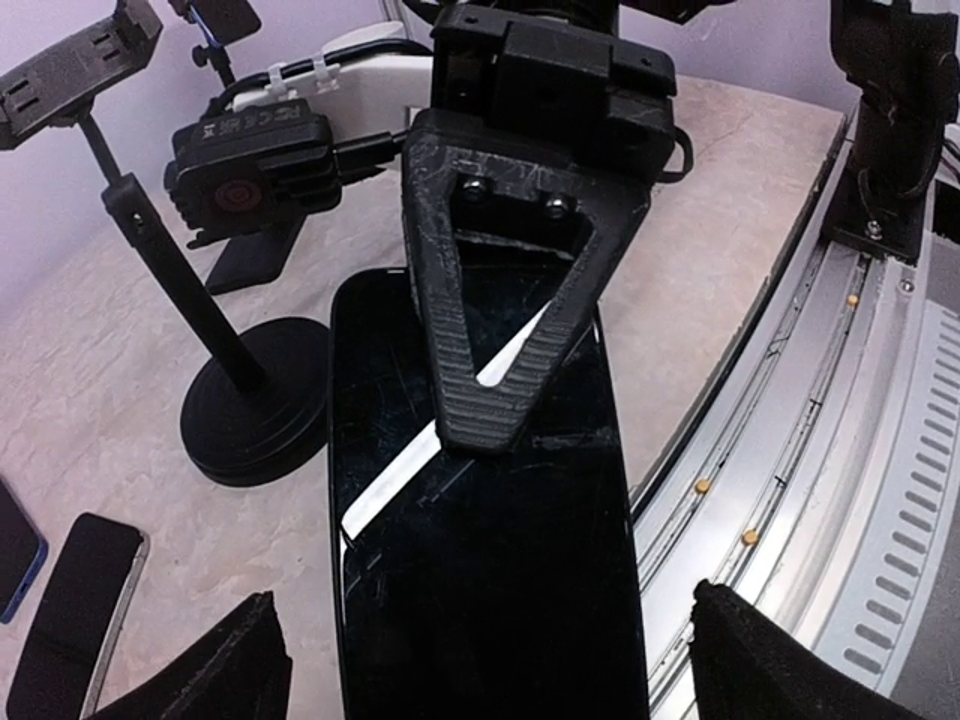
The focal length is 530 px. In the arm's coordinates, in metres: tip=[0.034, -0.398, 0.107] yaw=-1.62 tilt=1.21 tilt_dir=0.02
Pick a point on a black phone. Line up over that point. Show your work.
Black phone: at (480, 584)
Spot straight below the gripper: (497, 635)
Error right in the image ≈ -0.004 m
Error up in the image ≈ 0.011 m
Image right, in the arm's axes = (cos(yaw), sin(yaw)) = (cos(-1.62), sin(-1.62)) = (-0.049, -0.999)
Image up, in the arm's axes = (-sin(yaw), cos(yaw)) = (0.999, -0.049)
Move = error right · image right + error up · image up = -0.004 · (-0.049, -0.999) + 0.011 · (0.999, -0.049) = (0.011, 0.003) m
Target = tip + move = (0.034, -0.398) + (0.011, 0.003) = (0.045, -0.395) m
Length of the move = √(0.011² + 0.003²) = 0.011 m
Already lined up (within 0.02 m)? 0.011 < 0.02, so yes
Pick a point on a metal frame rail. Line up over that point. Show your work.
Metal frame rail: at (840, 450)
Spot straight below the gripper: (497, 635)
Error right in the image ≈ 0.142 m
Error up in the image ≈ 0.075 m
Image right, in the arm's axes = (cos(yaw), sin(yaw)) = (cos(-1.62), sin(-1.62)) = (-0.049, -0.999)
Image up, in the arm's axes = (-sin(yaw), cos(yaw)) = (0.999, -0.049)
Move = error right · image right + error up · image up = 0.142 · (-0.049, -0.999) + 0.075 · (0.999, -0.049) = (0.068, -0.146) m
Target = tip + move = (0.034, -0.398) + (0.068, -0.146) = (0.102, -0.544) m
Length of the move = √(0.068² + (-0.146)²) = 0.161 m
Already lined up (within 0.02 m)? 0.161 ≥ 0.02, so no
